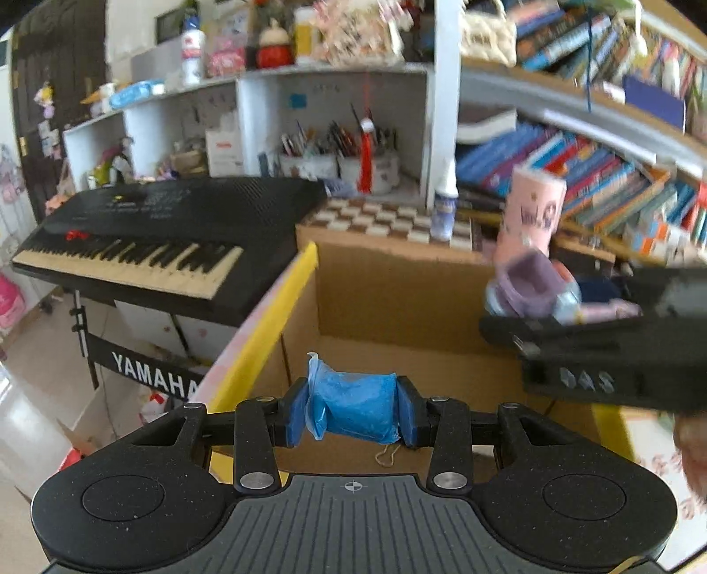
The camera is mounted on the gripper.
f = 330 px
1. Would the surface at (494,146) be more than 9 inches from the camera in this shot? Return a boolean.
True
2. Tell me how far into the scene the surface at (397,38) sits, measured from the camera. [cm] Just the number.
39.0
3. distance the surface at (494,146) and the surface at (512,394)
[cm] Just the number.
46.6
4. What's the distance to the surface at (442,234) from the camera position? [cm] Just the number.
44.9
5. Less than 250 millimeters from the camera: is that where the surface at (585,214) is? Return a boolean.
False
